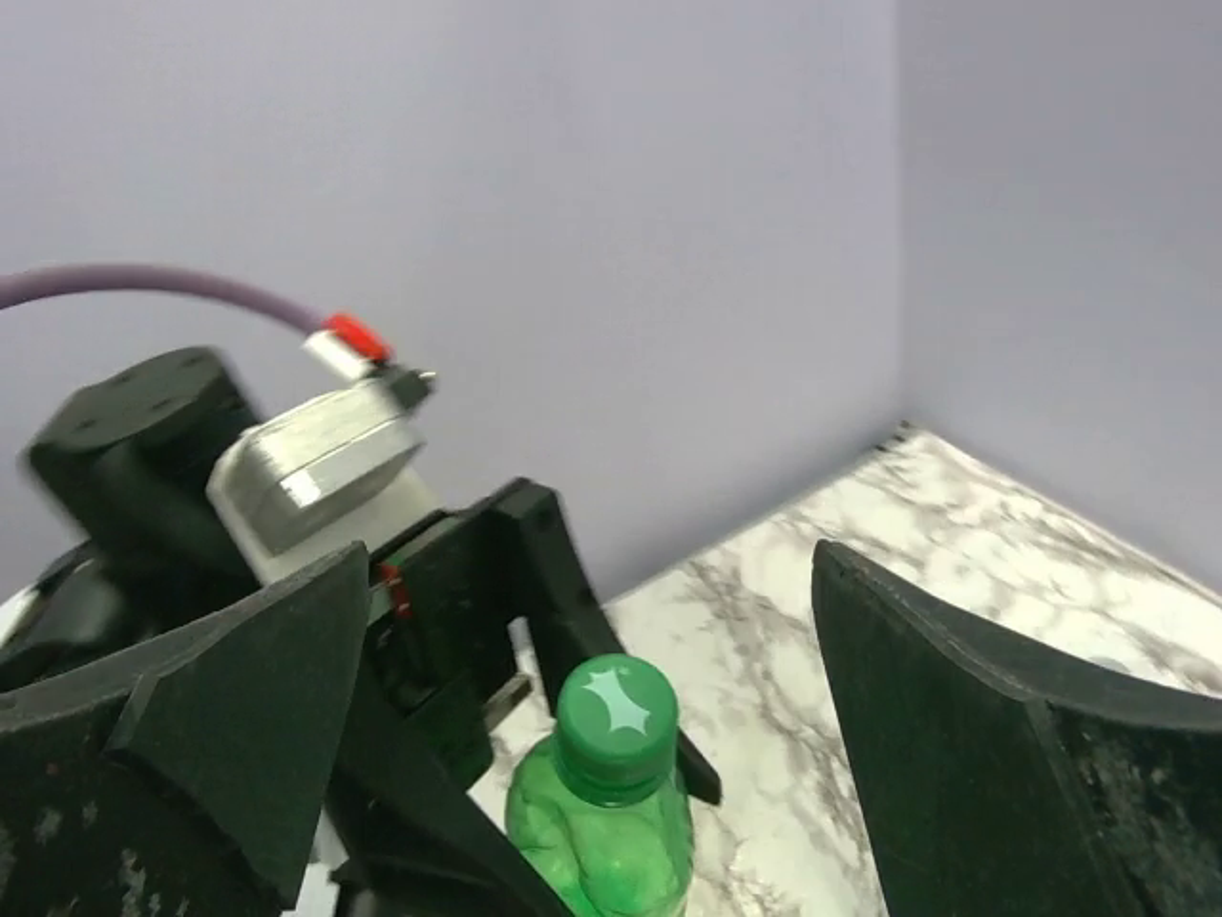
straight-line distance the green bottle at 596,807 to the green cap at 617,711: 3.5 centimetres
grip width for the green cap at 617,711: 3.0 centimetres
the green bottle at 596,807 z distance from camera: 19.8 centimetres
